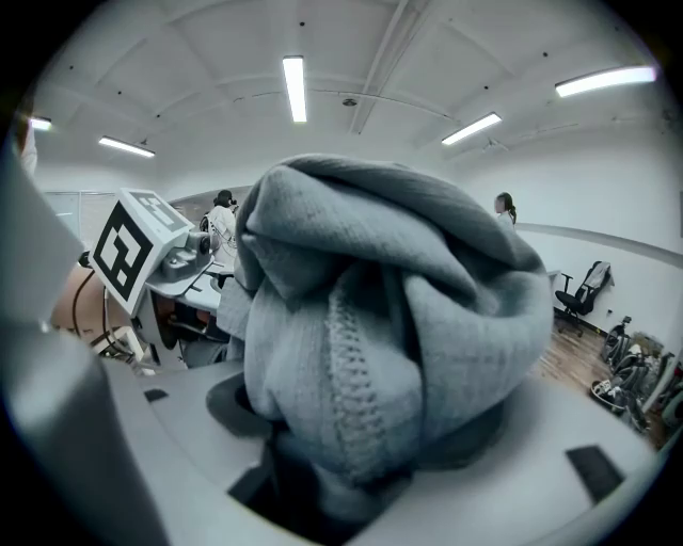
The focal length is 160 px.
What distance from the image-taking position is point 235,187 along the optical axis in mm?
2999

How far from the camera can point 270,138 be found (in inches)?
109.68

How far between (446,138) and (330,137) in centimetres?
245.1

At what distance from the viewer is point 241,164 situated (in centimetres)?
287.3

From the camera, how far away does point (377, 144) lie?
3.225 m

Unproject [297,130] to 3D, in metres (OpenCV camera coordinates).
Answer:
(-1.128, -3.171, 2.836)

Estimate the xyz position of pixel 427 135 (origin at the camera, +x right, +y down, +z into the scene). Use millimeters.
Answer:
(1873, -3178, 2859)

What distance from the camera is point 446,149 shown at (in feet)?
10.392

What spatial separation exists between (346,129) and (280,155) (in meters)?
1.631

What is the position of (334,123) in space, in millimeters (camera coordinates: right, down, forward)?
(-282, -3272, 2785)

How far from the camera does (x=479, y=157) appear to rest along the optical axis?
2.769m

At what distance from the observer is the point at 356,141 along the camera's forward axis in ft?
10.283

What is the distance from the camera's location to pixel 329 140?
9.966ft

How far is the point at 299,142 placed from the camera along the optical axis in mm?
2948
